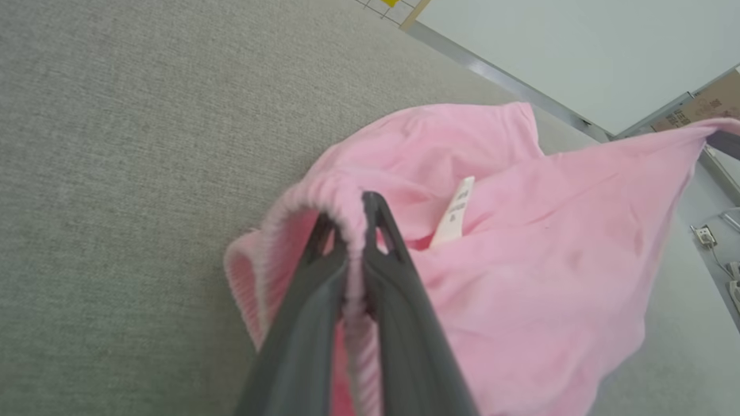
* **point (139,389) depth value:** 0.117 meters
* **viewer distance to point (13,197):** 0.115 meters
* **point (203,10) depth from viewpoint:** 0.202 meters
